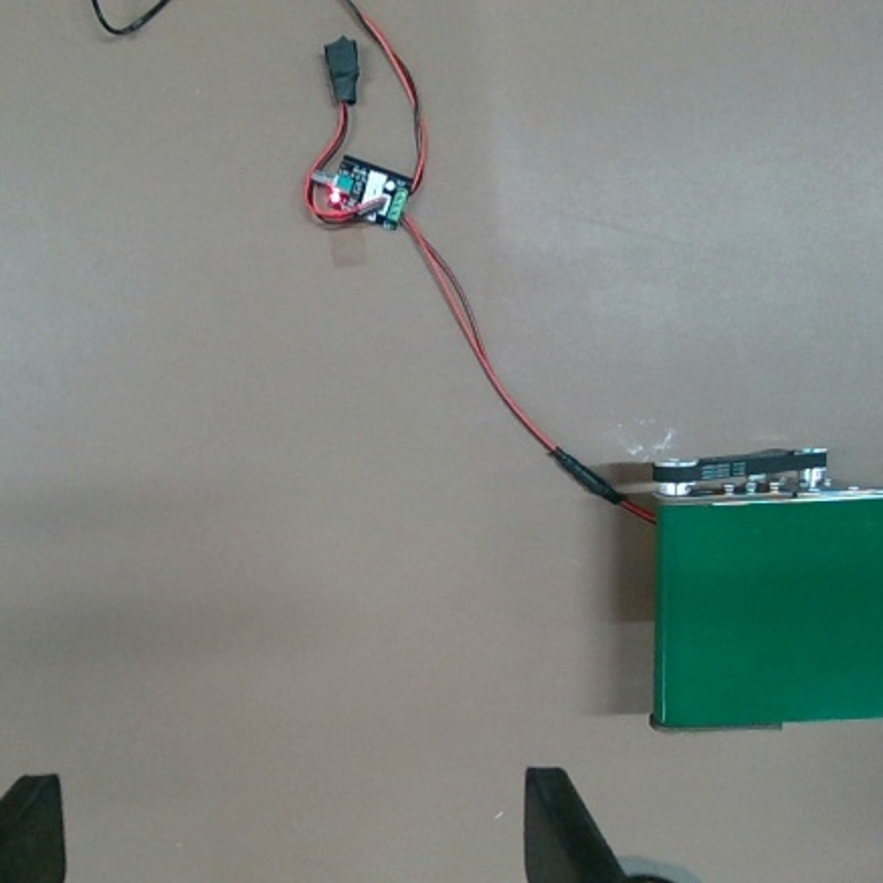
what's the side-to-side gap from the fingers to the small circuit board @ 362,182 0.8 inches right
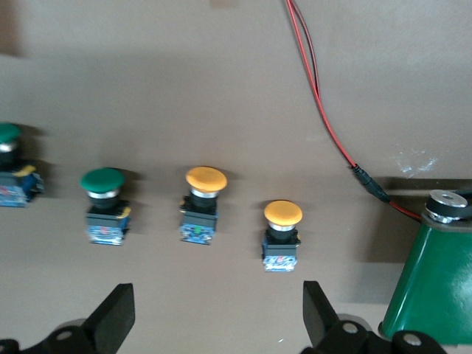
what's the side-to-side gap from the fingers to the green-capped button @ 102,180 4.8 inches left
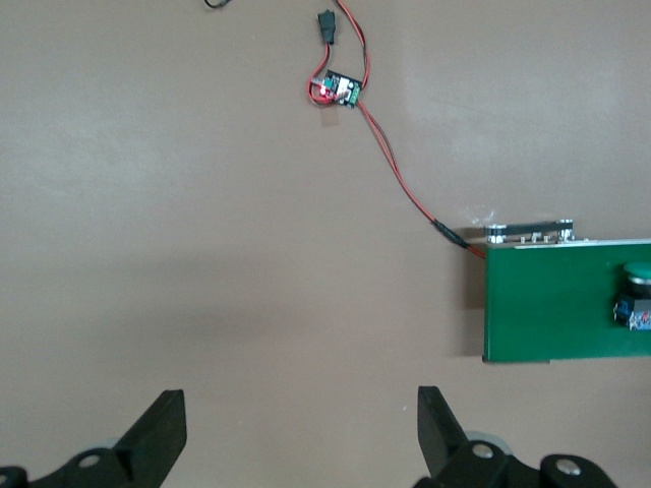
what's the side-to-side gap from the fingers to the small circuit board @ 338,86 0.9 inches right
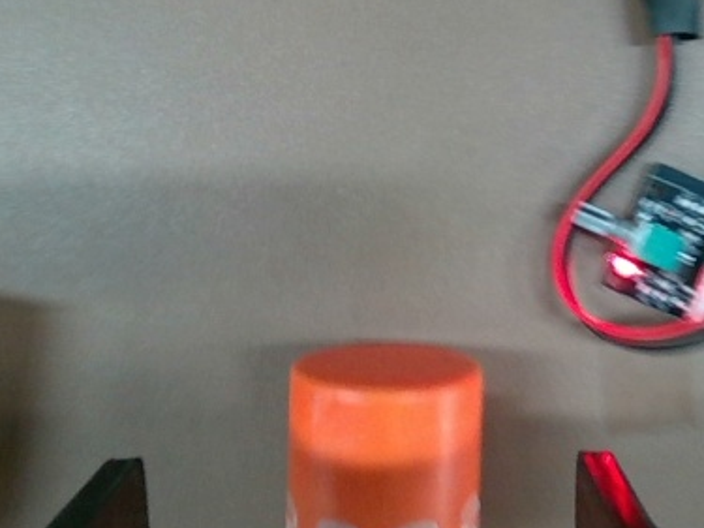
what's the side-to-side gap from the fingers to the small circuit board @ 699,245 3.3 inches right
